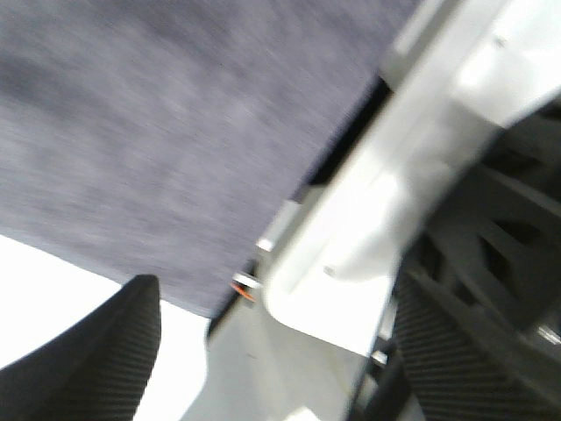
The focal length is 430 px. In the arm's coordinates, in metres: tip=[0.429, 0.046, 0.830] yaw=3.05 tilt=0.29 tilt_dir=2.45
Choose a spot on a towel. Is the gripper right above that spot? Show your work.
Towel: at (174, 132)
Where the gripper would land: (227, 157)
Offset right in the picture ≈ -0.022 m
Offset up in the picture ≈ 0.014 m
Picture right, in the arm's axes = (cos(yaw), sin(yaw)) = (cos(3.05), sin(3.05)) = (-0.996, 0.091)
Picture up, in the arm's axes = (-sin(yaw), cos(yaw)) = (-0.091, -0.996)
Move = offset right × picture right + offset up × picture up = -0.022 × (-0.996, 0.091) + 0.014 × (-0.091, -0.996) = (0.021, -0.016) m
New position = tip + move = (0.429, 0.046) + (0.021, -0.016) = (0.450, 0.030) m
Length of the move = √(0.021² + (-0.016)²) = 0.026 m
Lined up (within 0.02 m)? 0.026 ≥ 0.02, so no
